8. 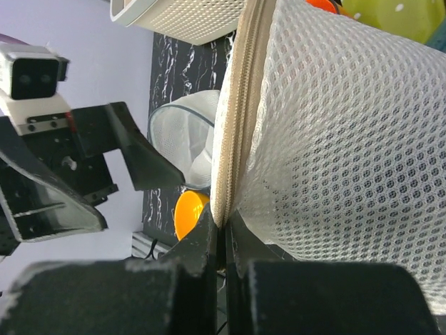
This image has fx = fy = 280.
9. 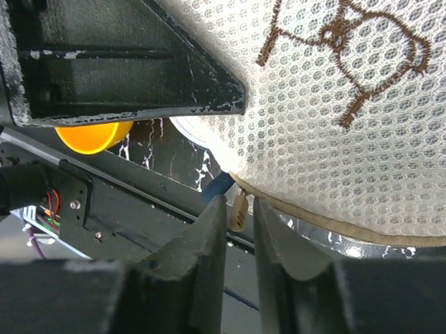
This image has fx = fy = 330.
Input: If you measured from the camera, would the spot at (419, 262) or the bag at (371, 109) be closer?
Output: the spot at (419, 262)
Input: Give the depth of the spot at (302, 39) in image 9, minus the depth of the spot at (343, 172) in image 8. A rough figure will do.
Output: -3 centimetres
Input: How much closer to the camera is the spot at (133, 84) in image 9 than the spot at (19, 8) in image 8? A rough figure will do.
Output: 61 centimetres
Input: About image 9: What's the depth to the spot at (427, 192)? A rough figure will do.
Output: 11 centimetres
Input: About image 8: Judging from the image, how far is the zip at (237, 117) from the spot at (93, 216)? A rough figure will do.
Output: 15 centimetres
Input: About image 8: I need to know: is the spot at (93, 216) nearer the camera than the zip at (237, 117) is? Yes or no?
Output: no
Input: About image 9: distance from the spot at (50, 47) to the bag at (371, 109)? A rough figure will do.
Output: 10 centimetres
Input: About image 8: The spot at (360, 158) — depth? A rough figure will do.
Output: 13 centimetres
